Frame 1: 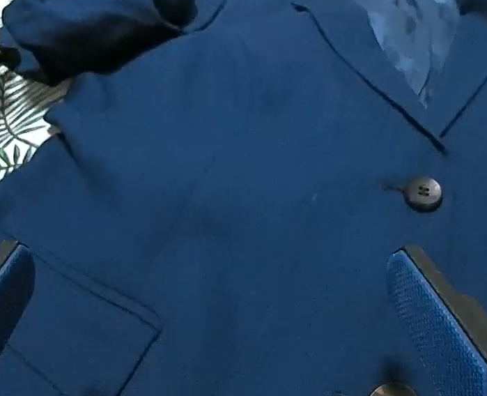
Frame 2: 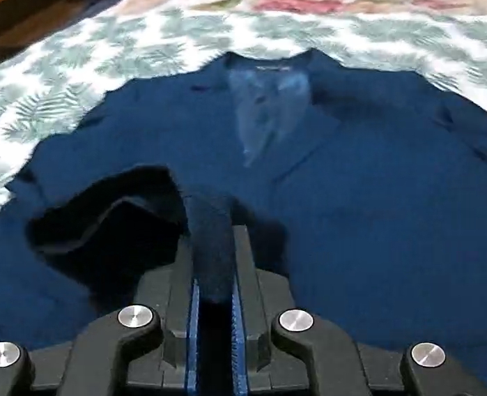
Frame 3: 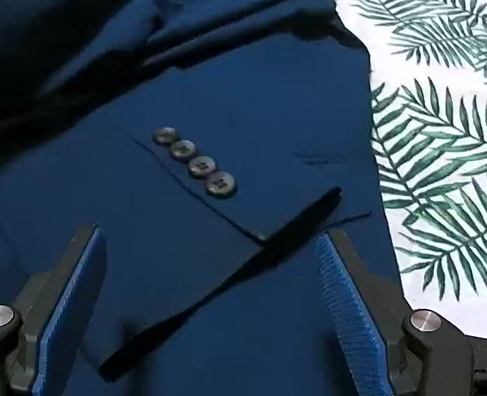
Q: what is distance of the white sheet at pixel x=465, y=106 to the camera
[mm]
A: 277 millimetres
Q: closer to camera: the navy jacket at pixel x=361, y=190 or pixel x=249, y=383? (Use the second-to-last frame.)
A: pixel x=249, y=383
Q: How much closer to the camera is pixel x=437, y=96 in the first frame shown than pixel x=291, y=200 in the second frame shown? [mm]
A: 117 millimetres
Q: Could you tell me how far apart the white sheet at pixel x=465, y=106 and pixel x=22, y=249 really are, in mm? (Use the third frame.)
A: 291 millimetres
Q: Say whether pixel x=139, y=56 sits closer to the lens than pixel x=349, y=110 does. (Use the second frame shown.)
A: no
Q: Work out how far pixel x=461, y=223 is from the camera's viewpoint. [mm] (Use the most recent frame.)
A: 218 millimetres
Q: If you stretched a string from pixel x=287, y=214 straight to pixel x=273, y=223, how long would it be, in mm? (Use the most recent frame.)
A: 9 millimetres
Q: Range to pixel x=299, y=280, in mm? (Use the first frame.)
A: 169 millimetres
